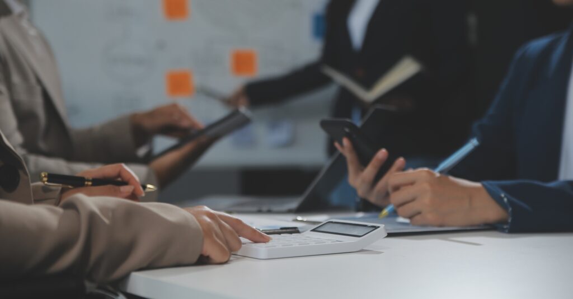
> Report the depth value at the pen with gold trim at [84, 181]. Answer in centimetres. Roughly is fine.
102 cm
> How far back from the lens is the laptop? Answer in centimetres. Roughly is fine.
127 cm
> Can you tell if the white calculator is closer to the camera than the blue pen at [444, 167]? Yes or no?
yes
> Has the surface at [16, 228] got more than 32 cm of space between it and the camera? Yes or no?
yes
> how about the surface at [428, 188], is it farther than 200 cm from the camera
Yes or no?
no
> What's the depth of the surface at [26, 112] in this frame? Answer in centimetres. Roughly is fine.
145 cm
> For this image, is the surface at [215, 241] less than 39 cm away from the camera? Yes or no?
no
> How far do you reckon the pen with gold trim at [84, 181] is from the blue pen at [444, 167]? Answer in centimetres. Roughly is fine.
44 cm
